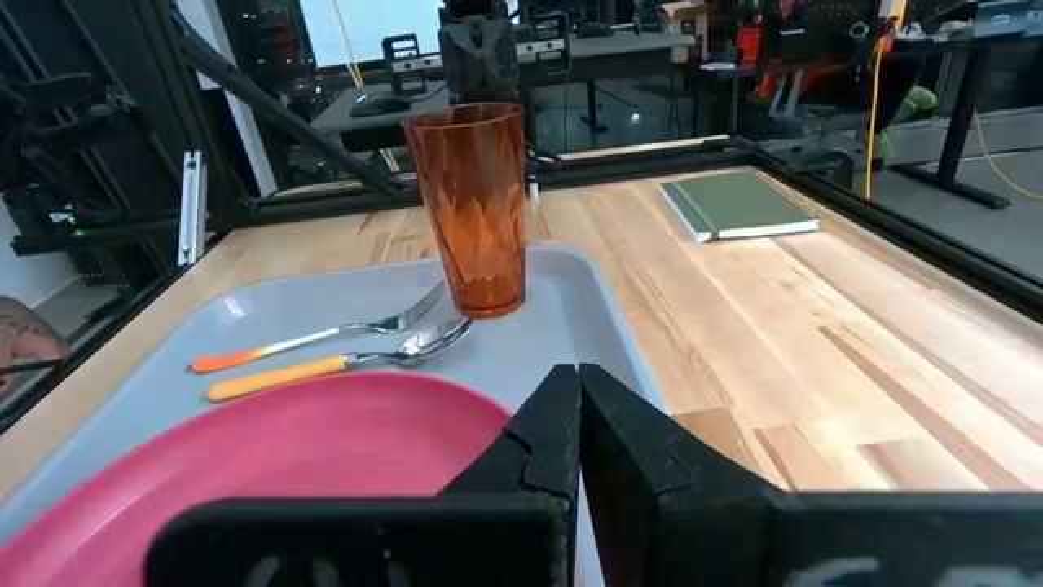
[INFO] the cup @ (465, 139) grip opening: 7.1 centimetres
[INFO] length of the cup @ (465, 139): 17.1 centimetres
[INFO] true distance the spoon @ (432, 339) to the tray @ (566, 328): 10.3 centimetres
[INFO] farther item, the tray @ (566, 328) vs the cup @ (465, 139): the tray
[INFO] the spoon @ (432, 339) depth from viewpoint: 40.8 centimetres
